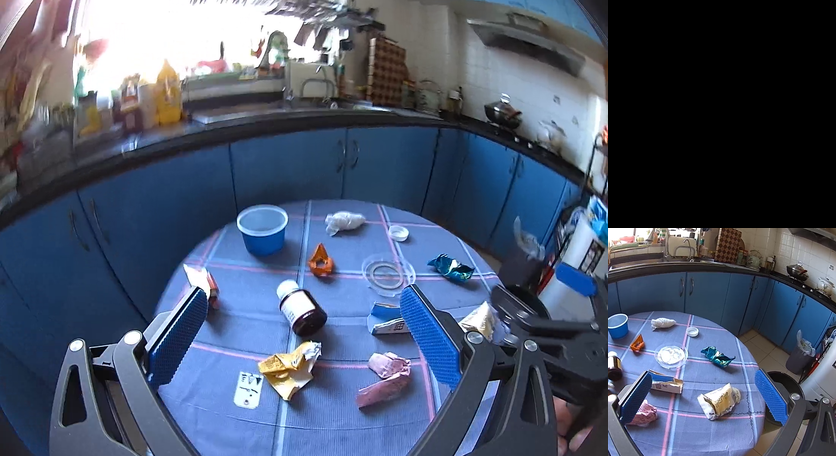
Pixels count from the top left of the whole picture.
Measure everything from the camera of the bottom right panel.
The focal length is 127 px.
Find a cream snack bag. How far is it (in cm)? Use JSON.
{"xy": [719, 401], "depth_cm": 21.7}
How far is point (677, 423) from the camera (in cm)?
19.3
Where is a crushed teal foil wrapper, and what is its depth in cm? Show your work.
Position in the image: (717, 356)
Endpoints: (702, 349), (729, 363)
Size in the image = √((729 - 702)² + (363 - 349)²) = 30 px
Actual size ≈ 8.1 cm
Distance from the camera = focal length · actual size / size in the image = 127 · 8.1 / 30 = 34.3 cm
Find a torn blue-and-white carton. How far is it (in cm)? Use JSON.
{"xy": [665, 383], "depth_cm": 23.7}
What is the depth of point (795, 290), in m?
1.032
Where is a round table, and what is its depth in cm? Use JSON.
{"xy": [683, 432], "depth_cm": 18.1}
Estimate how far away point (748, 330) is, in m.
1.605
